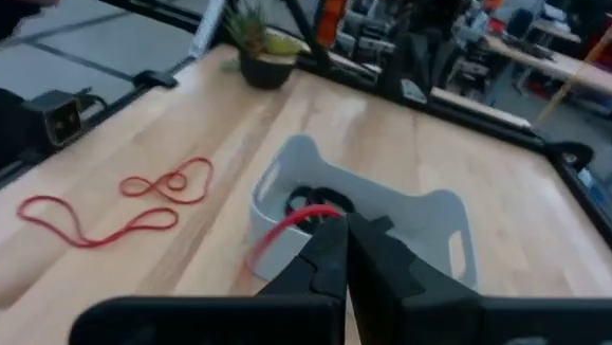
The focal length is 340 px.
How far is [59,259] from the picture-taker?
274mm

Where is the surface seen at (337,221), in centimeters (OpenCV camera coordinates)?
(0.9, 1.4, 9.7)

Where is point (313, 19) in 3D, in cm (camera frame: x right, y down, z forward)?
(5.4, -111.6, 248.1)

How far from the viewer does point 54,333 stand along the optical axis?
236 millimetres

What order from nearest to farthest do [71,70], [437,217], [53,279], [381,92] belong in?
[53,279] < [437,217] < [381,92] < [71,70]

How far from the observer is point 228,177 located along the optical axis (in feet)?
1.317

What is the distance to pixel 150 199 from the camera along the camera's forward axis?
34.6cm

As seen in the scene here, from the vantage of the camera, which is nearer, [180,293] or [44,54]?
[180,293]

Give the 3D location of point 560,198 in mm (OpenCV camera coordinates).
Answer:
(441, 45, 583)

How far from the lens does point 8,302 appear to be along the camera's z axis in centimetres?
24.3

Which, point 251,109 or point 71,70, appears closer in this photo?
point 251,109

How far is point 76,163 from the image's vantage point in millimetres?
354

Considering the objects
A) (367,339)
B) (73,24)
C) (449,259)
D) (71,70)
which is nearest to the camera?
(367,339)

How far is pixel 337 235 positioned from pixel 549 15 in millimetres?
4137

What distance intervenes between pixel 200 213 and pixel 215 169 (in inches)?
2.80

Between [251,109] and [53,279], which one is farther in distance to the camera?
[251,109]

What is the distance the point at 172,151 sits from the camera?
0.409 m

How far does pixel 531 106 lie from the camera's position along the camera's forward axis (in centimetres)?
336.1

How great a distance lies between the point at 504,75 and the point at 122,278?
2.587m

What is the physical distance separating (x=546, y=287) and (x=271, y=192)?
34.9 cm

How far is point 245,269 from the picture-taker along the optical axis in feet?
1.030

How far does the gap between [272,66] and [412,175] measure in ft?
0.923

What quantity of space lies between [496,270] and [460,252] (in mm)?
100
